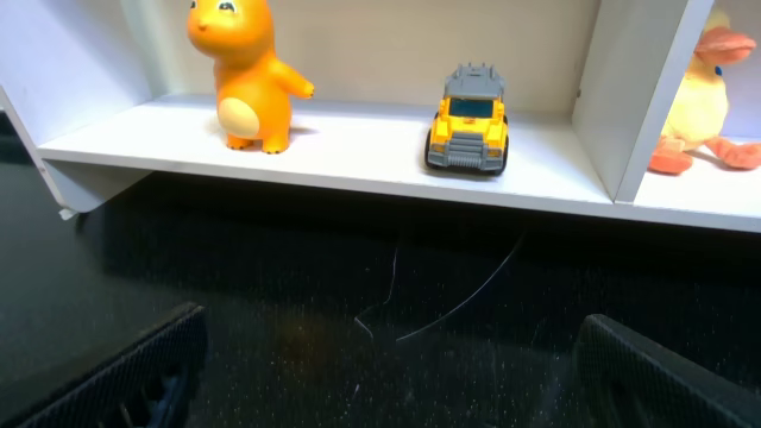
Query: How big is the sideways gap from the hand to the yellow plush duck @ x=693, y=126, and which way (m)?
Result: right: 0.237 m
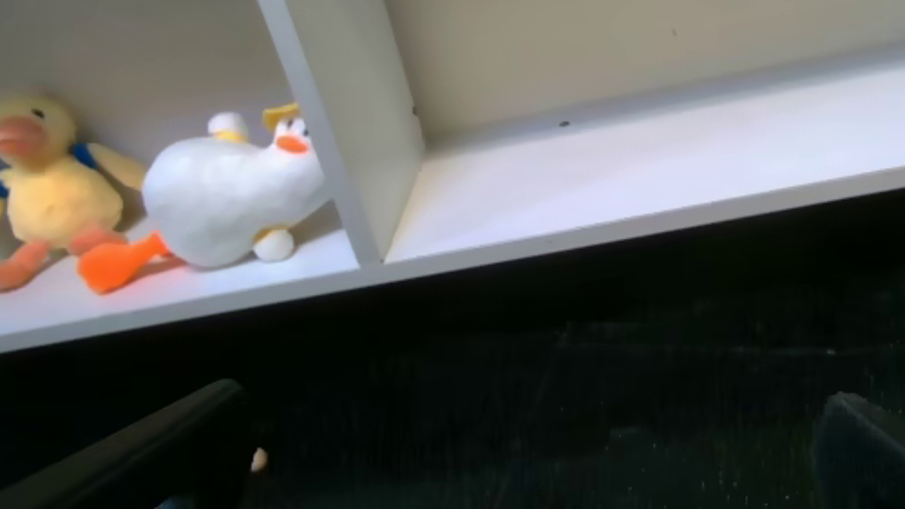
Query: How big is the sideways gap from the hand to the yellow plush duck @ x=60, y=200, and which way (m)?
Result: left: 0.331 m
